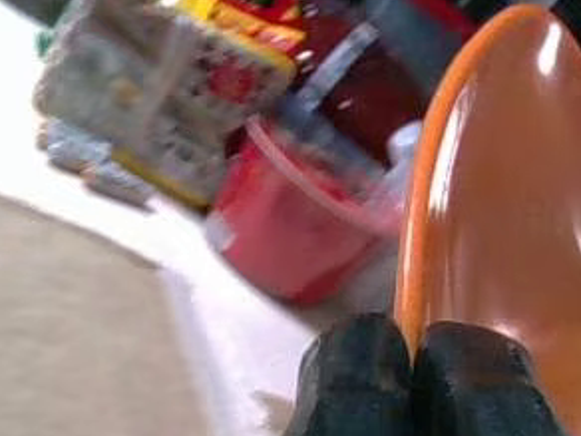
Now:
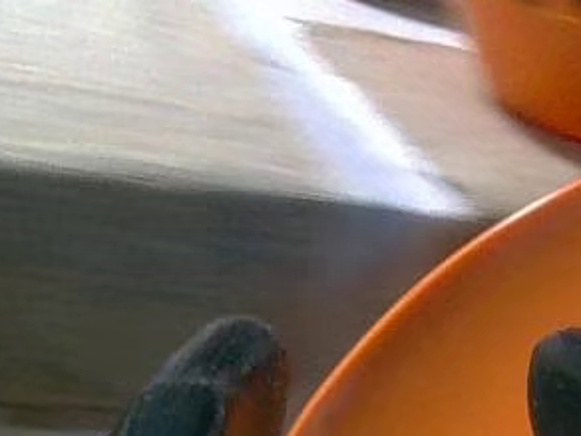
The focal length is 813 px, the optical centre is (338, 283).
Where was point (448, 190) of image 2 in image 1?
out of view
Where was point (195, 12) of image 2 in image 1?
[173, 405]
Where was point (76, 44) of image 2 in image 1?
out of view
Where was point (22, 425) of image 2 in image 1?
out of view
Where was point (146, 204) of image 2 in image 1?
out of view
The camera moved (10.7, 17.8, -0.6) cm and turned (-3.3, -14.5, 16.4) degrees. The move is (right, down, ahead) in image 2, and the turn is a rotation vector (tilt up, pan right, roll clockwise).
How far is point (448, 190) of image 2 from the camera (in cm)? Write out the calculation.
In image 1: out of view, so can't triangulate
Depth ≈ 30.1 cm
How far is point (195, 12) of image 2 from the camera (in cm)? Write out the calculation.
In image 1: (173, 405)
Lens distortion: small
Without the rotation = (173, 405) rotated by (3.3, 14.5, -16.4) degrees = (412, 368)
Disparity in y = 368 - 12 = 356 px
Pixels from centre = 368 - 283 = 85 px
Depth = (focal length × move down - pixels from centre × move ahead) / disparity = (813 × 17.8 - 85 × (-0.6)) / 356 = (14471.4 - (-51)) / 356 = 14522.4 / 356 = 40.8 cm
